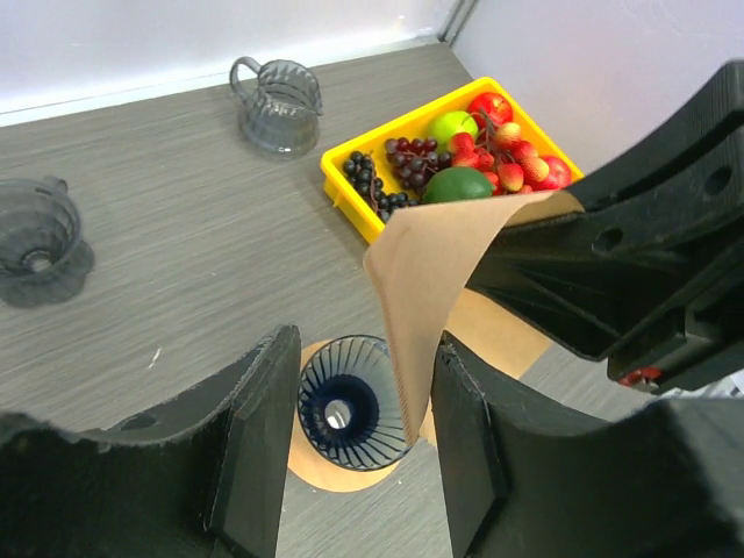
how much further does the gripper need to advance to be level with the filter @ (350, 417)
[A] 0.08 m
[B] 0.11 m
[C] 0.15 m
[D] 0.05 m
A
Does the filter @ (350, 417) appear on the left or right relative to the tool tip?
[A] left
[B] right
A
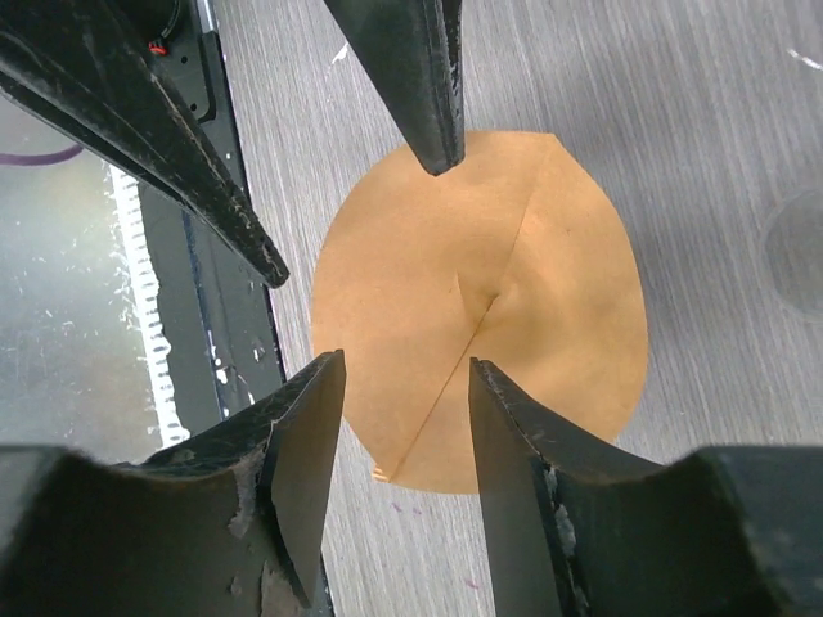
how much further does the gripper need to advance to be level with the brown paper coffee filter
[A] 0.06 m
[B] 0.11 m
A
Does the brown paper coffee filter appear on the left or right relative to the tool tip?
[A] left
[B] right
B
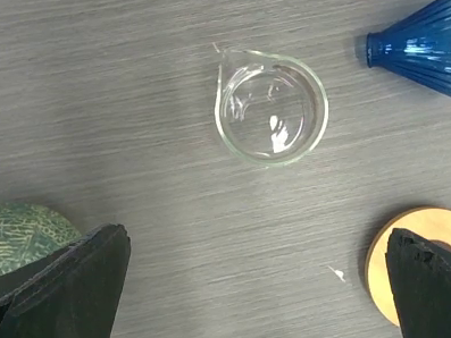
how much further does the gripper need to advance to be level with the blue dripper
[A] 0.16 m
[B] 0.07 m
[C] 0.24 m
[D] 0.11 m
C
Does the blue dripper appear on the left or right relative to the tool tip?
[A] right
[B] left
A
